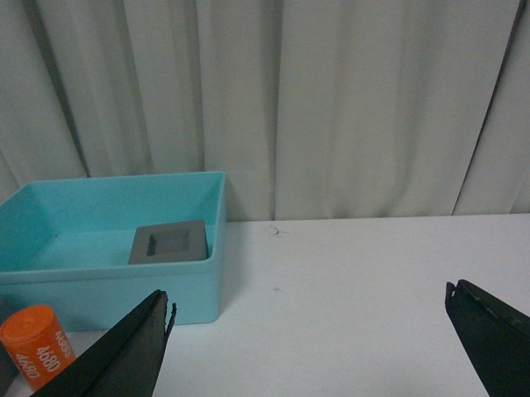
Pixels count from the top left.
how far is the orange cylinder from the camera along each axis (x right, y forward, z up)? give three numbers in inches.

-8.4, 12.4, -4.4

